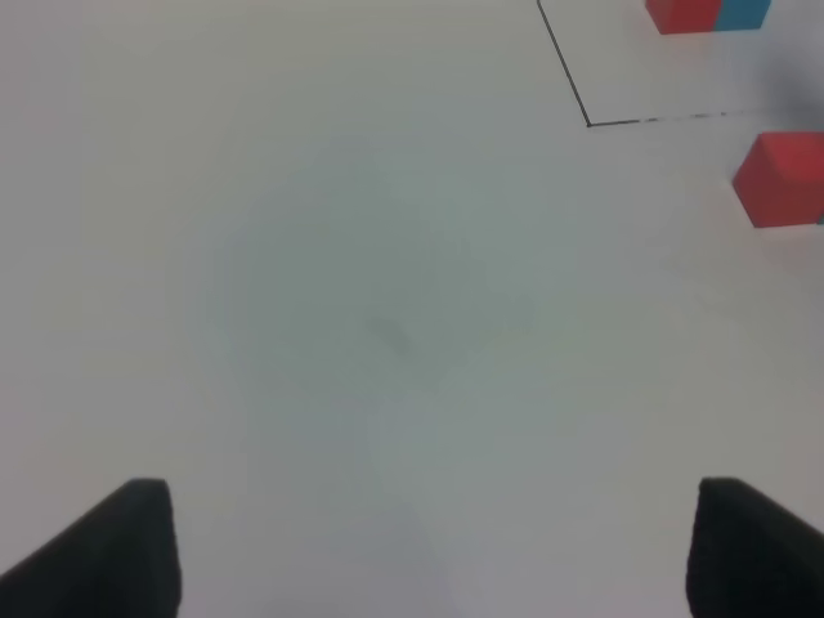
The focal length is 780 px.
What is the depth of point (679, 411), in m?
0.400
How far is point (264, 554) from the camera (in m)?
0.355
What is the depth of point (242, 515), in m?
0.366
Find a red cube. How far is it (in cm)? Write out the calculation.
Position in the image: (782, 178)
Edges: (778, 131), (778, 225)
Apparent span = 225 - 131 = 94 px
Actual span: about 5.6 cm
Distance from the camera = focal length * actual span / apparent span = 780 * 5.6 / 94 = 46.5 cm
